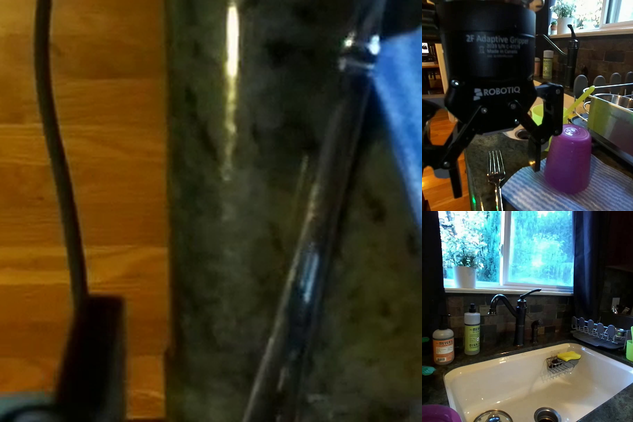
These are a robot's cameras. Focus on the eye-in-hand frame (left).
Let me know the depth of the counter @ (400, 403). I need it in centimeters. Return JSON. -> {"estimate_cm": 24.6}
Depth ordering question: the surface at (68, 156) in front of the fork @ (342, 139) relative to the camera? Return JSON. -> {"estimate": false}
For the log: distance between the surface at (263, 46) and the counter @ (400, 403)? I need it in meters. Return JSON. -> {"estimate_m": 0.094}
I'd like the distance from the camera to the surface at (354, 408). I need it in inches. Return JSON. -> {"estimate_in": 9.7}
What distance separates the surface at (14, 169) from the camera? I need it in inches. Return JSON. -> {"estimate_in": 48.5}
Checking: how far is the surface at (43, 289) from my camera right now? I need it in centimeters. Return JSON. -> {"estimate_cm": 129.7}
